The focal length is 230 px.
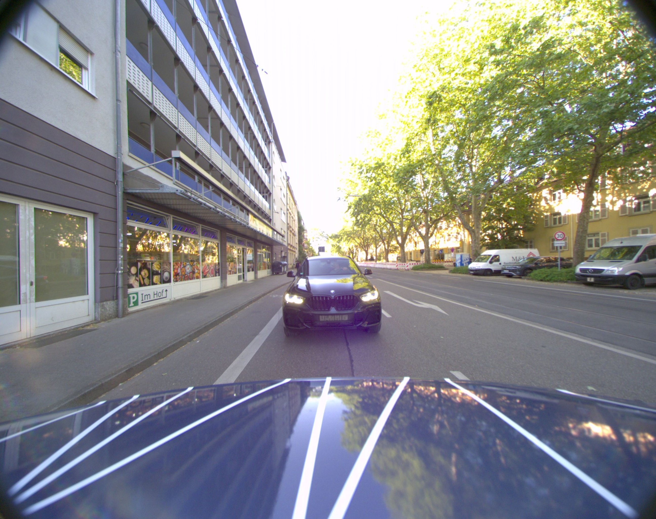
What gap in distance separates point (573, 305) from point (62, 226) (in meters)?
14.0

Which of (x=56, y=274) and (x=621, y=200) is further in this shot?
(x=621, y=200)

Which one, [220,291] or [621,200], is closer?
[220,291]

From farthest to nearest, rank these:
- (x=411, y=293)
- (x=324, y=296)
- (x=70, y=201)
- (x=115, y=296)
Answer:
(x=411, y=293) → (x=115, y=296) → (x=70, y=201) → (x=324, y=296)

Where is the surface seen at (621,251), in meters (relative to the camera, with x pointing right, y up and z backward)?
(15.89, 0.56, -12.52)

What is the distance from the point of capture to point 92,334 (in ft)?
15.9

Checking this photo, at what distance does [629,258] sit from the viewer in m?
11.0

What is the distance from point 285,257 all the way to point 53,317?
103ft

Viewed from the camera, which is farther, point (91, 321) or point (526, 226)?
point (526, 226)

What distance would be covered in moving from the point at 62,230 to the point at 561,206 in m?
39.3

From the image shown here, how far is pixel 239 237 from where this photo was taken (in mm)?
14343

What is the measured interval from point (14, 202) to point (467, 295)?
13.0 metres

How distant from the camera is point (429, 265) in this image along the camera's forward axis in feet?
111

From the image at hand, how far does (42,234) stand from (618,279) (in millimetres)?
20094

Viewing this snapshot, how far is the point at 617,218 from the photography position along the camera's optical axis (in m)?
21.6

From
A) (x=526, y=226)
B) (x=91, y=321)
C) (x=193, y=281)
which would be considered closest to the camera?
(x=91, y=321)

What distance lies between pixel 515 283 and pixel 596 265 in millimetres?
3734

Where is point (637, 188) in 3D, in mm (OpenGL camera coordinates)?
(27016, 6450, -20209)

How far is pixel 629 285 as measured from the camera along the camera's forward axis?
10.8 m

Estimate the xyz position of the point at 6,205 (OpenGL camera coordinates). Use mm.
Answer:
(-5225, 919, -3727)

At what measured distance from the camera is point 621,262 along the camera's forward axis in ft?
36.6

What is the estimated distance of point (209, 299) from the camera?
938 centimetres

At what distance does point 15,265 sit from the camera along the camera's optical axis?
3879 mm
